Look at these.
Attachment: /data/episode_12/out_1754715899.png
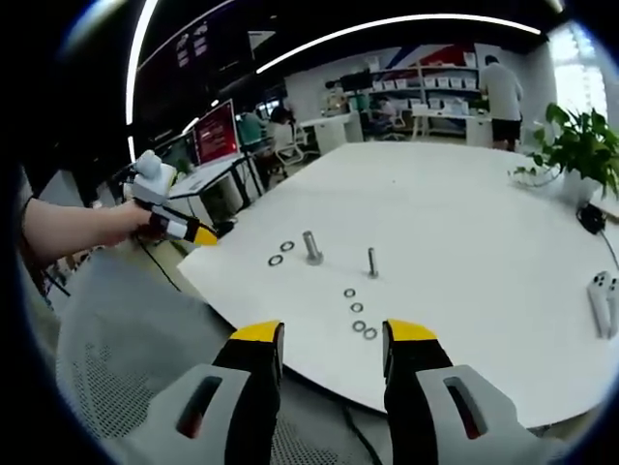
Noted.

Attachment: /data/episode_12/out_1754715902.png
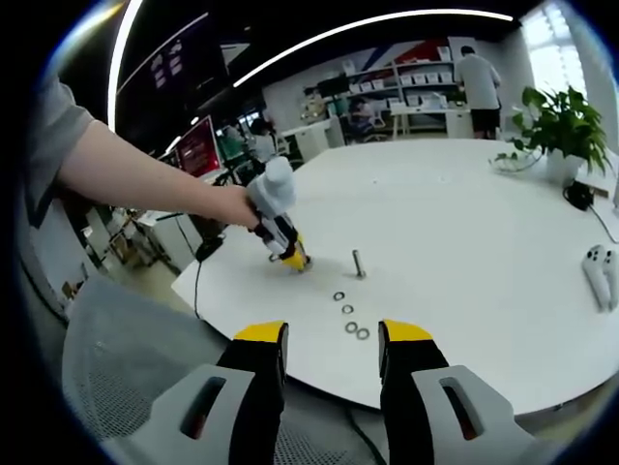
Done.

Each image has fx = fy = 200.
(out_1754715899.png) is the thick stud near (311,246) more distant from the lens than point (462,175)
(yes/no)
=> no
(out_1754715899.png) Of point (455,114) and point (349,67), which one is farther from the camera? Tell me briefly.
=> I'd go with point (349,67).
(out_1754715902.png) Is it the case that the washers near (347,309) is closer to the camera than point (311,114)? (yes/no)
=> yes
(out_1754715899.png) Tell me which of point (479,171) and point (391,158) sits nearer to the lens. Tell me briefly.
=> Point (479,171) is closest.
